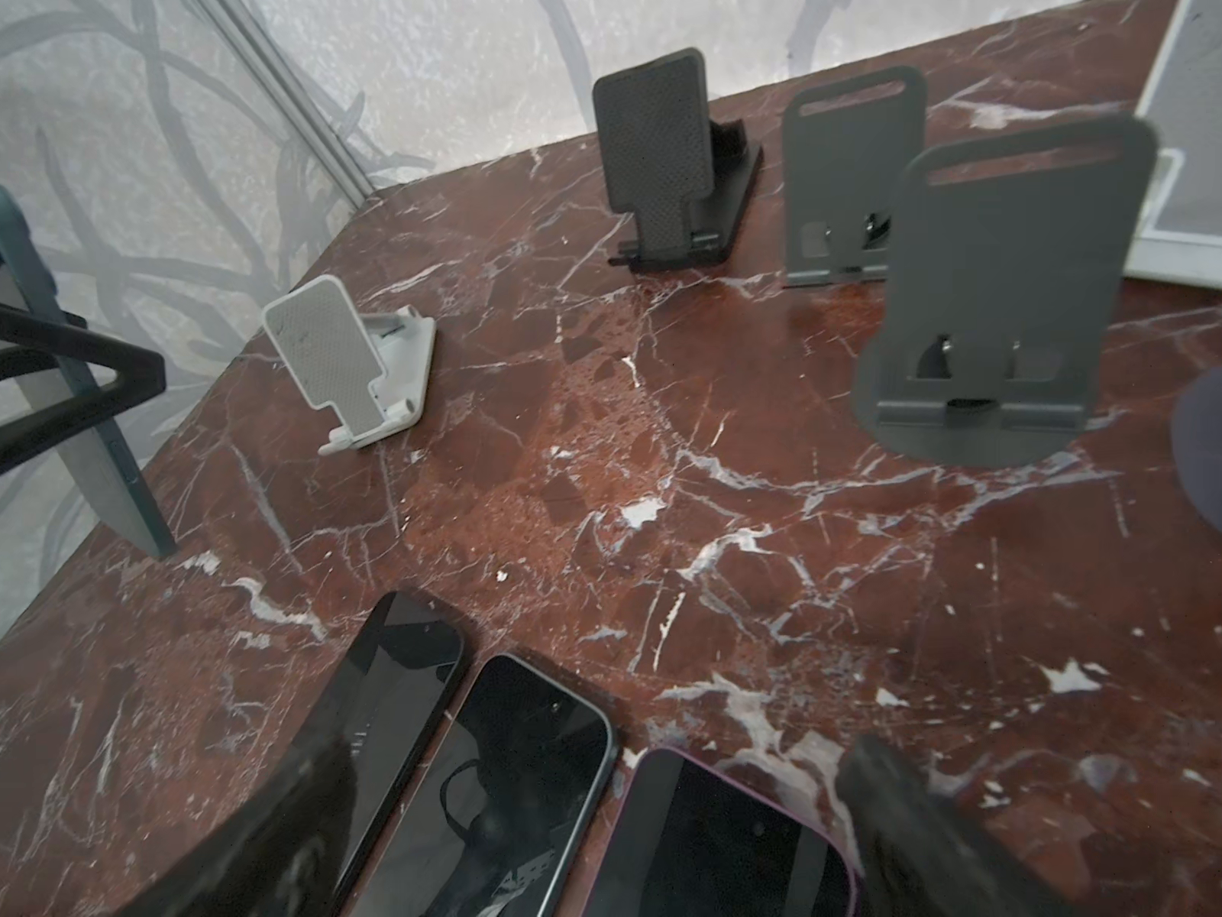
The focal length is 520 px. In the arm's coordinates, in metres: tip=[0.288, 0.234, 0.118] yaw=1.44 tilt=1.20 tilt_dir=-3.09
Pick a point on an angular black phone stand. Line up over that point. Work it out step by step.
Angular black phone stand: at (679, 160)
Going straight down, the gripper lands at: (714, 823)
Error right in the picture ≈ 0.042 m, ignoring height (the point only appears left of the landing spot because of the viewpoint)
Error up in the picture ≈ 0.290 m
Picture right, in the arm's axes = (cos(yaw), sin(yaw)) = (cos(1.44), sin(1.44)) = (0.130, 0.991)
Picture up, in the arm's axes = (-sin(yaw), cos(yaw)) = (-0.991, 0.130)
Move = error right · picture right + error up · picture up = 0.042 · (0.130, 0.991) + 0.290 · (-0.991, 0.130) = (-0.282, 0.079) m
Target = tip + move = (0.288, 0.234) + (-0.282, 0.079) = (0.006, 0.313) m
Distance to move = √((-0.282)² + 0.079²) = 0.293 m
Lined up before moving (within 0.02 m)? 0.293 ≥ 0.02, so no
